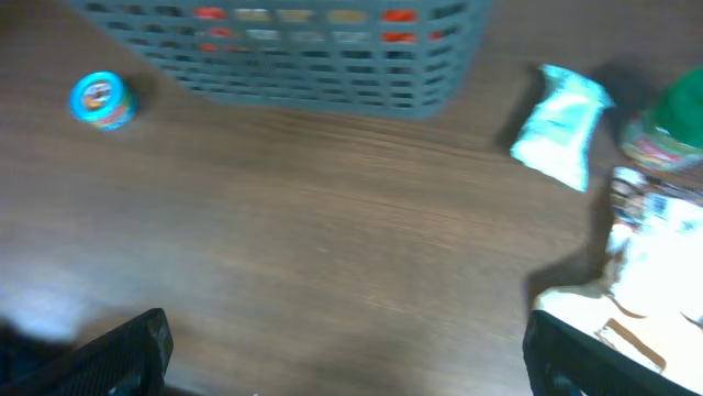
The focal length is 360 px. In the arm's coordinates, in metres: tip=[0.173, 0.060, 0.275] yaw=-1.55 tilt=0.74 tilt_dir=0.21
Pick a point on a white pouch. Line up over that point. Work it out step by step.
White pouch: pixel (550, 149)
Spot straight below the gripper: (395, 311)
Offset right in the image ≈ 0.158 m
Offset up in the image ≈ 0.154 m
Image right, in the arm's axes = (cos(yaw), sin(yaw)) = (cos(-1.55), sin(-1.55)) = (0.021, -1.000)
Image up, in the arm's axes = (-sin(yaw), cos(yaw)) = (1.000, 0.021)
Move = offset right × image right + offset up × image up = 0.158 × (0.021, -1.000) + 0.154 × (1.000, 0.021) = (0.157, -0.155) m
New position = tip + move = (0.173, 0.060) + (0.157, -0.155) = (0.330, -0.095) m
Distance to move = √(0.157² + (-0.155)²) = 0.221 m
Lined up before the move (within 0.02 m)? 0.221 ≥ 0.02, so no
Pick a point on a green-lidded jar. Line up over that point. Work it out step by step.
Green-lidded jar: pixel (662, 136)
Spot straight below the gripper: (395, 311)
Offset right in the image ≈ 0.245 m
Offset up in the image ≈ 0.152 m
Image right, in the arm's axes = (cos(yaw), sin(yaw)) = (cos(-1.55), sin(-1.55)) = (0.021, -1.000)
Image up, in the arm's axes = (-sin(yaw), cos(yaw)) = (1.000, 0.021)
Move = offset right × image right + offset up × image up = 0.245 × (0.021, -1.000) + 0.152 × (1.000, 0.021) = (0.157, -0.242) m
New position = tip + move = (0.173, 0.060) + (0.157, -0.242) = (0.330, -0.182) m
Distance to move = √(0.157² + (-0.242)²) = 0.288 m
Lined up before the move (within 0.02 m)? 0.288 ≥ 0.02, so no
